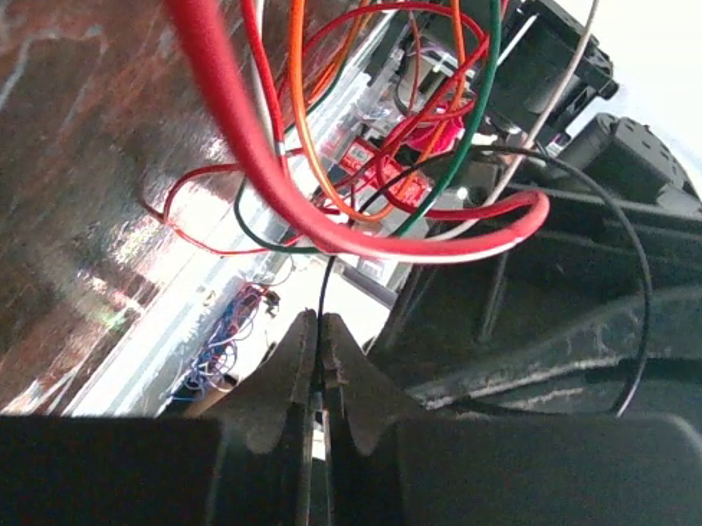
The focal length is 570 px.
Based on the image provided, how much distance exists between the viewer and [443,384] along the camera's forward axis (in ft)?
0.43

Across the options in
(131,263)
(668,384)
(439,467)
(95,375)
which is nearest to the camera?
(439,467)

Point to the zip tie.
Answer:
(322, 295)

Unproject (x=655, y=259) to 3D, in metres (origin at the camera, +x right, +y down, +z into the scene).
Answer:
(0.088, -0.001, 0.167)

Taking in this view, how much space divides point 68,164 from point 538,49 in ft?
1.34

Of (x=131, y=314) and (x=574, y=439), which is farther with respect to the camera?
(x=131, y=314)

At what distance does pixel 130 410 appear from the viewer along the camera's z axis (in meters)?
0.30

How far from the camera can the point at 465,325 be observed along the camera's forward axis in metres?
0.15

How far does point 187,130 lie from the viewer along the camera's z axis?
11.3 cm

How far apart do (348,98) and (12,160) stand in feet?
1.17

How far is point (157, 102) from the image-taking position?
8.9 cm

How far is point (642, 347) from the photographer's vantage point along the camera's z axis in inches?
6.01

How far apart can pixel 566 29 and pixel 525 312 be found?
0.32 metres

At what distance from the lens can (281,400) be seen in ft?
0.28

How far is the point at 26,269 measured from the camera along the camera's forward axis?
0.08 m

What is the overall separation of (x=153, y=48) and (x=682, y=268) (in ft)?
0.50

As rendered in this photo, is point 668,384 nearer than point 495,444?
No

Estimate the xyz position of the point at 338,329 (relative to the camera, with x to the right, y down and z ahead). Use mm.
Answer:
(-3, 15, 128)
